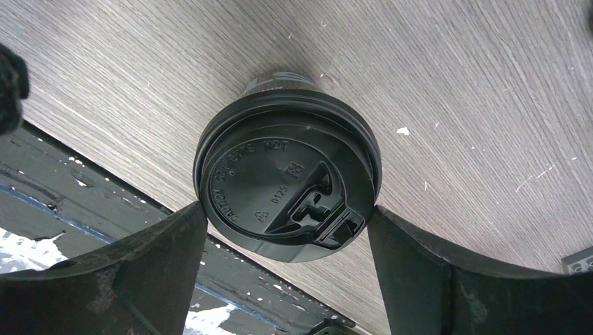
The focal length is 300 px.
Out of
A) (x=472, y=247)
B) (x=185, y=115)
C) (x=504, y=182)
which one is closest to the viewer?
(x=185, y=115)

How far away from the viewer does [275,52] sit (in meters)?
0.205

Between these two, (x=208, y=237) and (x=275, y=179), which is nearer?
(x=275, y=179)

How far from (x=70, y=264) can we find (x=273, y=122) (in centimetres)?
7.8

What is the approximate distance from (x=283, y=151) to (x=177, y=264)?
58 millimetres

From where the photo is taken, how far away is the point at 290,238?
14.6 cm

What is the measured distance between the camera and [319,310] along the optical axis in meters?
0.366

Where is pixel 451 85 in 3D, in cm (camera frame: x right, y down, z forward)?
(11.7, -6.2, 22.9)

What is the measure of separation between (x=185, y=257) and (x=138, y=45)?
0.150m

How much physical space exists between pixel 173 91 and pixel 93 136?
0.240 ft

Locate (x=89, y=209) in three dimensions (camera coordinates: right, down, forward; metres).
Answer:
(-0.179, 0.036, 0.257)

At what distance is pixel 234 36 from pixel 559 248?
41.3cm

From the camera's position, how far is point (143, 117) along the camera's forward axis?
0.721 feet

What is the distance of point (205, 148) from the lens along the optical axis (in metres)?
0.129

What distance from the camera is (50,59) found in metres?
0.194

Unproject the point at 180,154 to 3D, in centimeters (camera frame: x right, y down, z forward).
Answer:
(-9.1, -1.0, 23.8)

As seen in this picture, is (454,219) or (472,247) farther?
(472,247)

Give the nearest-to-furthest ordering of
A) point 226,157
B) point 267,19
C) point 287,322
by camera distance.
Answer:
point 226,157 < point 267,19 < point 287,322

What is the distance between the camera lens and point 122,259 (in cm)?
7.6

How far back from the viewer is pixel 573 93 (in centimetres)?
24.3

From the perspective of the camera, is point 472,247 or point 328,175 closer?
point 328,175

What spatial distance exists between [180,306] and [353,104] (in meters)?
0.178

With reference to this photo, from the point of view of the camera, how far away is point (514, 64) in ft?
0.739
